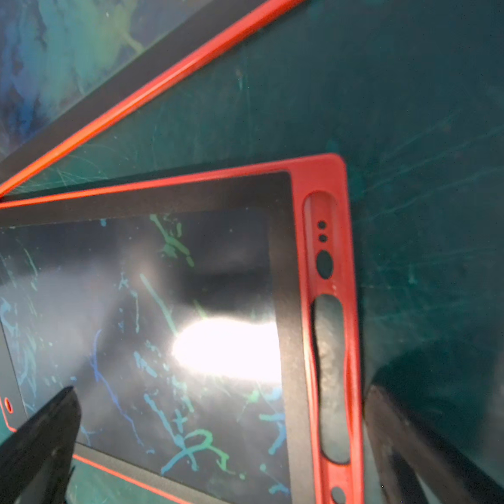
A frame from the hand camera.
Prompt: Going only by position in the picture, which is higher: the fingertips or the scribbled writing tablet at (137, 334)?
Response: The scribbled writing tablet at (137, 334)

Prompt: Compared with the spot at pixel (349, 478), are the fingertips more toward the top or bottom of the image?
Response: Top

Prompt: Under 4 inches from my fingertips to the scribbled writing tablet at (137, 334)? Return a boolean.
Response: True

